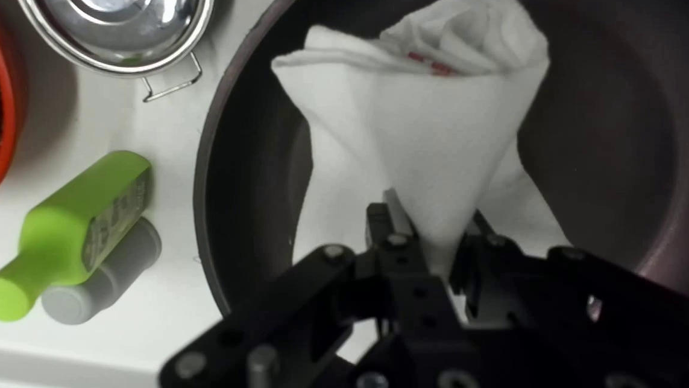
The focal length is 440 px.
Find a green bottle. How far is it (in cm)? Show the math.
Pixel: (80, 221)
Endpoints: (33, 208), (98, 264)
Span in the image = sqrt((98 - 33)**2 + (264 - 208)**2) = 86 px
Actual span ~ 4.3 cm
Depth = focal length * actual span / span in the image = 440 * 4.3 / 86 = 22.0 cm
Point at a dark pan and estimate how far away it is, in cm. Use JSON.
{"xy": [621, 133], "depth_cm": 25.3}
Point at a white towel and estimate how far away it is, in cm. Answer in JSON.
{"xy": [460, 87], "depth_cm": 13.9}
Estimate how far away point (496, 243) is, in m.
0.128
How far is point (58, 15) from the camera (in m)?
0.223
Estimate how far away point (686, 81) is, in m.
0.226
